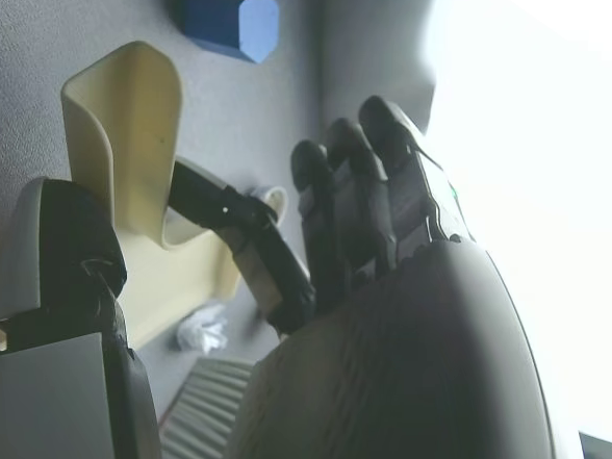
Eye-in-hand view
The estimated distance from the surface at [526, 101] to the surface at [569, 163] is 0.07 meters.
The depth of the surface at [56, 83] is 0.14 meters.
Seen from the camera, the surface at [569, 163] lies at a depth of 0.28 meters.
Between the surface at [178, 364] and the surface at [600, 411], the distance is 0.58 meters.
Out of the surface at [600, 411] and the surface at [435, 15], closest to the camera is the surface at [435, 15].
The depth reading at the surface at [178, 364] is 0.27 meters.
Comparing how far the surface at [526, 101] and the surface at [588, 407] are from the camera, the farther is the surface at [588, 407].
